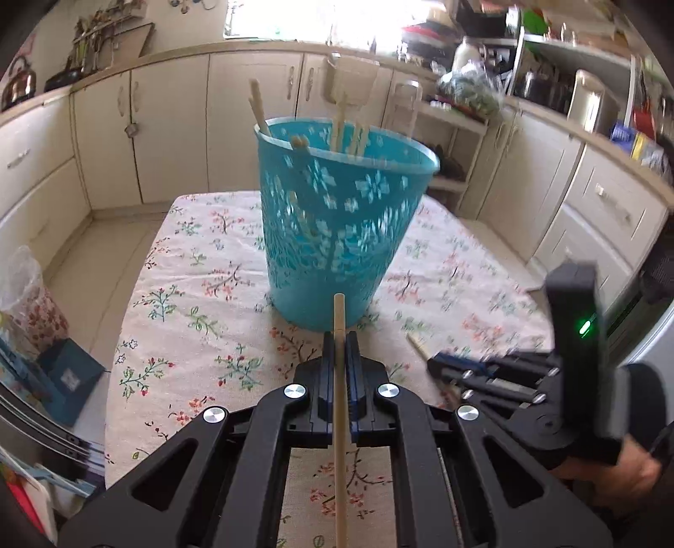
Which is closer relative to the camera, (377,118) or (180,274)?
(180,274)

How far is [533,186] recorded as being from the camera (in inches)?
25.81

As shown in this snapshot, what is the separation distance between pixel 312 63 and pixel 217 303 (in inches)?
38.72

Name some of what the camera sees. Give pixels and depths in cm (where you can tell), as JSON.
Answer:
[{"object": "teal cut-out basket", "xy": [337, 228], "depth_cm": 14.7}, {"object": "wooden chopstick", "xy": [339, 405]}]

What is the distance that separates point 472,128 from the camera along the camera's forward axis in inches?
30.62

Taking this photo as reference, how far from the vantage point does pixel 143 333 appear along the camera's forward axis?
182 mm

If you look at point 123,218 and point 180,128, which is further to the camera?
point 123,218

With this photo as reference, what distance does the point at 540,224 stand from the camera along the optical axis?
65.2cm

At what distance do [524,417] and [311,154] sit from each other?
0.178 meters

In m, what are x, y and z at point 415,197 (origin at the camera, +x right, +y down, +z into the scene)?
(0.050, -0.048, 0.152)

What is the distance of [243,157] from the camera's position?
970mm

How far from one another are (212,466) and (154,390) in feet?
0.507

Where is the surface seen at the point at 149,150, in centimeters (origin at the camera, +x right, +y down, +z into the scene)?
(-80.4, -53.3, 81.3)

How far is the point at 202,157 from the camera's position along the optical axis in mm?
919

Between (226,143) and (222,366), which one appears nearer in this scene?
(222,366)

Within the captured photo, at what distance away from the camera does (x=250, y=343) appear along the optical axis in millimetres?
206

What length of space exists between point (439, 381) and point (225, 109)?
1093 mm

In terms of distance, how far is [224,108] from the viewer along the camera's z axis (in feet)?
2.628
